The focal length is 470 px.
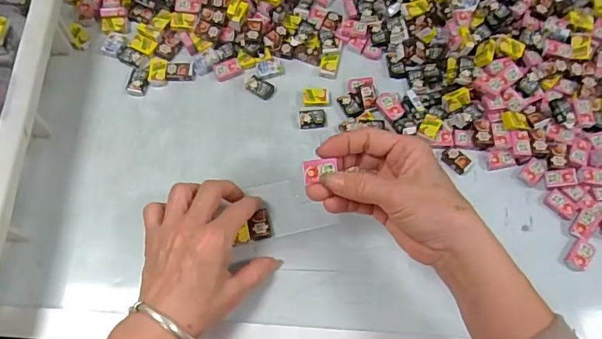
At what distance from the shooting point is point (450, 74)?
0.476m

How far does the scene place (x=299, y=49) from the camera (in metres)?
0.488

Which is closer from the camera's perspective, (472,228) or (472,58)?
(472,228)

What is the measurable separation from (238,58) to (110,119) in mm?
140

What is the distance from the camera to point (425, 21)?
1.583 feet

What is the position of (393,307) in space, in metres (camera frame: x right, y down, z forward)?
(0.079, 0.118, 0.402)

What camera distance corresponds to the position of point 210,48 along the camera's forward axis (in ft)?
1.573

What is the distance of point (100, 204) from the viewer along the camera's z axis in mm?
429

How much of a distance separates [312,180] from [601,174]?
282 millimetres

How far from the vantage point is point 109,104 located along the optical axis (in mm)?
468

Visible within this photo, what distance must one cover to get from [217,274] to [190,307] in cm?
3.0

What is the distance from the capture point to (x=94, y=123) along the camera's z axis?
460 millimetres

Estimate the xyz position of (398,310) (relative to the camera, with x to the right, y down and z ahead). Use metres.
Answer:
(0.083, 0.120, 0.401)

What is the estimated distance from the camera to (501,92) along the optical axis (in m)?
0.456

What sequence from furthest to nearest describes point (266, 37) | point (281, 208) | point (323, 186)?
point (266, 37) → point (281, 208) → point (323, 186)

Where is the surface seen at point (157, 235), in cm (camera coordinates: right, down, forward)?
(-11.3, 5.2, 37.0)

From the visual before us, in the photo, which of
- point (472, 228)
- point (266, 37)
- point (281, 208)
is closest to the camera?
point (472, 228)

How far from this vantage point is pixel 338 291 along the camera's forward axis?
408 mm

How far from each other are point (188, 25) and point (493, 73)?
0.310 metres

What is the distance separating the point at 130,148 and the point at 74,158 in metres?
0.052

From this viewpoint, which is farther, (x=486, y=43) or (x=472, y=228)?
(x=486, y=43)

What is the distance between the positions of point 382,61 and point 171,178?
24.7 cm

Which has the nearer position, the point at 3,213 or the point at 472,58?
the point at 3,213
